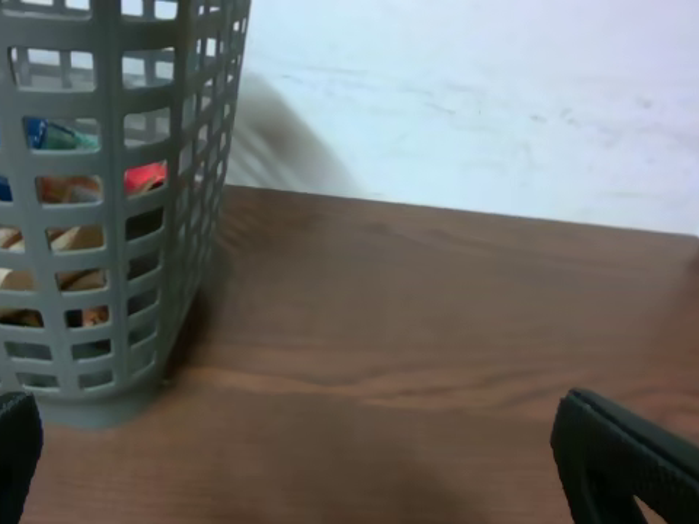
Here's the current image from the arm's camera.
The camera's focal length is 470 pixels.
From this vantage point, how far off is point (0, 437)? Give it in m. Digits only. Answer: 0.076
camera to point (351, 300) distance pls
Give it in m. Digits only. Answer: 0.431
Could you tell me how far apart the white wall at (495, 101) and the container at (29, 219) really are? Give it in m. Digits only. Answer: 0.536
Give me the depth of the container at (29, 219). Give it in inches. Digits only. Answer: 6.7
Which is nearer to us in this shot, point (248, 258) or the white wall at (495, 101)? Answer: point (248, 258)
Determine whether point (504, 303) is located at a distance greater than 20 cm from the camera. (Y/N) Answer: Y.
